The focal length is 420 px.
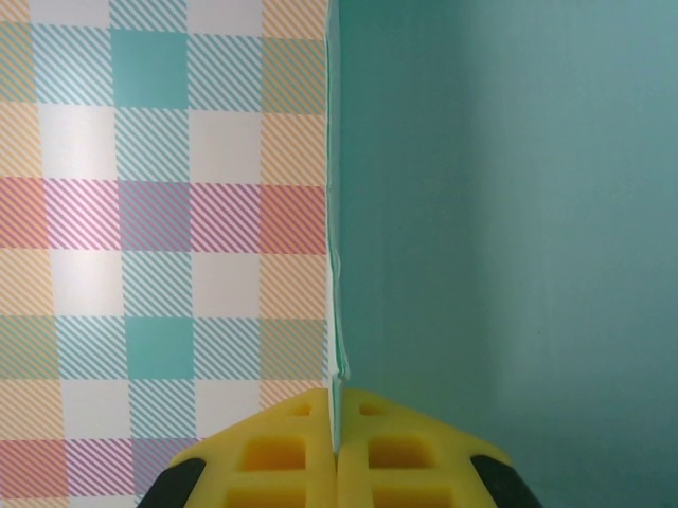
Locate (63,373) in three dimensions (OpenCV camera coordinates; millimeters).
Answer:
(-360, 157, 549)

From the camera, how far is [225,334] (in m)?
0.554

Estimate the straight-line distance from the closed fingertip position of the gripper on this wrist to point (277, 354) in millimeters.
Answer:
486

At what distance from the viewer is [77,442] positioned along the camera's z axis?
0.567 meters

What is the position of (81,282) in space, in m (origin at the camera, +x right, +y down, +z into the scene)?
(-0.324, 0.034, 0.531)

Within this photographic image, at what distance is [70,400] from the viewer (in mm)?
556

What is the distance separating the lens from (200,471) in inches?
2.37

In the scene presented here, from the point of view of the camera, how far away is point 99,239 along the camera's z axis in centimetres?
52.3

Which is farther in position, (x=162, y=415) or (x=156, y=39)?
(x=162, y=415)

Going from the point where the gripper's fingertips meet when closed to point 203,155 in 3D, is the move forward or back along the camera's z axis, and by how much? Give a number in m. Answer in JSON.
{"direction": "forward", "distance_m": 0.421}

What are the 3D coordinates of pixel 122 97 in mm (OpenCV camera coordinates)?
(-254, -190, 497)

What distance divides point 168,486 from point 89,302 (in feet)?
1.831

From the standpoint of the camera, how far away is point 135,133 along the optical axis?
1.656 feet

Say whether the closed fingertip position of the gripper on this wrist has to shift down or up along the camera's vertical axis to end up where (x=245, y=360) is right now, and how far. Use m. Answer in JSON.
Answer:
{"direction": "down", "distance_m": 0.107}

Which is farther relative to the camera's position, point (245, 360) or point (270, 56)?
point (245, 360)

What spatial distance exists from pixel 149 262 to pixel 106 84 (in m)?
0.222

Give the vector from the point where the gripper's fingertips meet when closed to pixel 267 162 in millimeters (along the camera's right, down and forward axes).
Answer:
(-83, -151, 427)

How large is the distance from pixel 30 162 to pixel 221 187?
0.233 m

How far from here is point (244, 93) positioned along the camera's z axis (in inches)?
19.86

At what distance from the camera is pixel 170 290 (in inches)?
21.25

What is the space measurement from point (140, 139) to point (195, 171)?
0.076 m

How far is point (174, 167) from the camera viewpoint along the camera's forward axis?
1.688ft

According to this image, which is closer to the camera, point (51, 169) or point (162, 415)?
point (51, 169)

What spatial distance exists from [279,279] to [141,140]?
0.242 m

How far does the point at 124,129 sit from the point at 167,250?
156 mm
